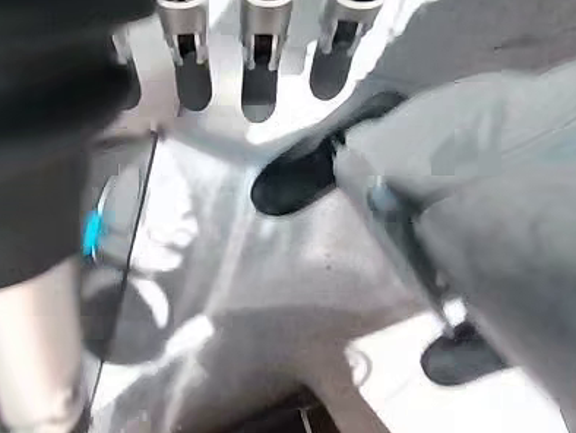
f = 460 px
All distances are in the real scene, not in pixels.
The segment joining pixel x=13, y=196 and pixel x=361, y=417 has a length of 25 inches.
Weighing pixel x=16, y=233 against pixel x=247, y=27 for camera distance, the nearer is pixel x=16, y=233.
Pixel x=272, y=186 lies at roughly 22 inches from the camera.
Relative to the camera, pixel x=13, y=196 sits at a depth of 3 inches.
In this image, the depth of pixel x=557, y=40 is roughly 23 inches.
